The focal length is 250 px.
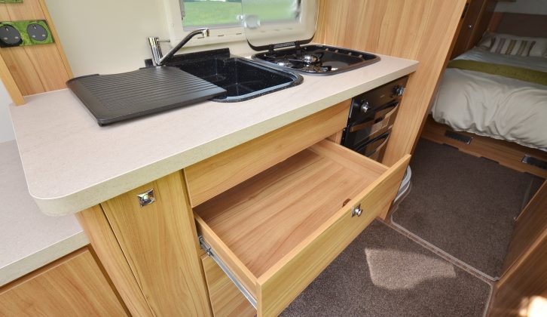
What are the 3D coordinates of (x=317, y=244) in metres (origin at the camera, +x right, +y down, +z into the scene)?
(0.10, 0.20, 0.59)

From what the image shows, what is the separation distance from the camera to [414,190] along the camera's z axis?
1.79 m

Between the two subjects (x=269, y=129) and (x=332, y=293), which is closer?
(x=269, y=129)

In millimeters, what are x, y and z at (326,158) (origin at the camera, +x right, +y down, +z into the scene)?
(226, -2, 1077)

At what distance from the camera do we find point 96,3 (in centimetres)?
81

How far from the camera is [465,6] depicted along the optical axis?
0.99 m

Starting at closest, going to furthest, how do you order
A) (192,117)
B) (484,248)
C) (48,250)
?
(48,250), (192,117), (484,248)

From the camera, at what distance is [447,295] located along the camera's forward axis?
1151 mm

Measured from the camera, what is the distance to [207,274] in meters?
0.72

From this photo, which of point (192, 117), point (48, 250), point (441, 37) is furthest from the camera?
point (441, 37)

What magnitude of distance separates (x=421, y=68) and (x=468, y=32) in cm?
247

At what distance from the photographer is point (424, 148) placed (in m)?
2.28

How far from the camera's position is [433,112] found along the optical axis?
213 cm

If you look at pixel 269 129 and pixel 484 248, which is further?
pixel 484 248

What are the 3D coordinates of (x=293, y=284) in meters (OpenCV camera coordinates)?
(0.05, 0.29, 0.58)

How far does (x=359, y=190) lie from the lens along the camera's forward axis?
0.91m

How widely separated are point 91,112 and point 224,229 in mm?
456

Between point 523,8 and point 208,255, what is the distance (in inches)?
183

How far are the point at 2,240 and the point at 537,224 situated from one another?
180 cm

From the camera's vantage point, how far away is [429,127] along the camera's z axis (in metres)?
2.38

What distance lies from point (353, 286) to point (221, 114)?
104 centimetres

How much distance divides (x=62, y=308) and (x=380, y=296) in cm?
115

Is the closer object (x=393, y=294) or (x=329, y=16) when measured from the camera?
(x=393, y=294)
